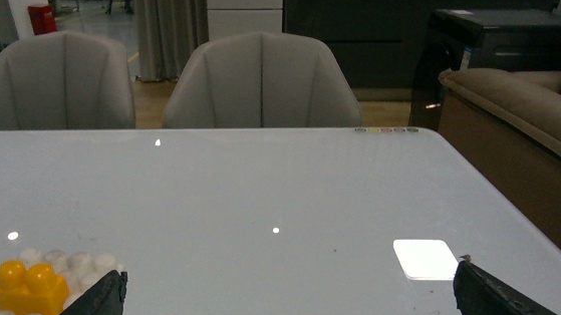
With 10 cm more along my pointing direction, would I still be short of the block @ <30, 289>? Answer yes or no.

Yes

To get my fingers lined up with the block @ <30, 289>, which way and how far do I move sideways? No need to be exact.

Left: 21 cm

